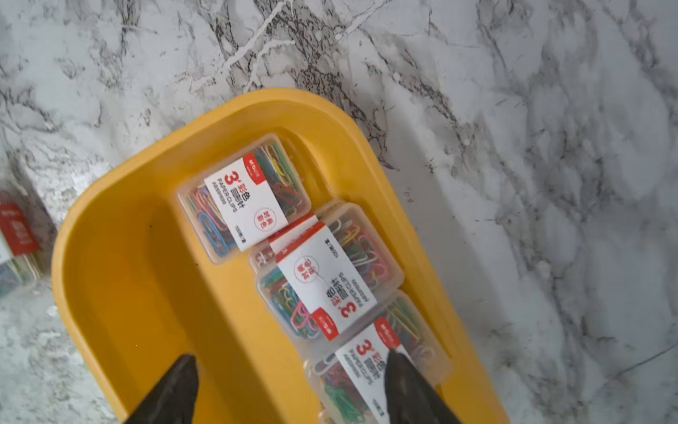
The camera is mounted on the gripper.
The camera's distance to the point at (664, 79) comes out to 10.8 inches.
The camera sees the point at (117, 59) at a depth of 7.3 inches.
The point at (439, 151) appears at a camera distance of 9.4 inches.
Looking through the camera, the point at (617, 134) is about 10.6 inches away.
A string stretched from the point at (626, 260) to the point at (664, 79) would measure 5.1 inches.
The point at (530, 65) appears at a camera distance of 9.9 inches.
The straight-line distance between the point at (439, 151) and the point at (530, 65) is 3.6 inches.
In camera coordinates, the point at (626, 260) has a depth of 11.0 inches.
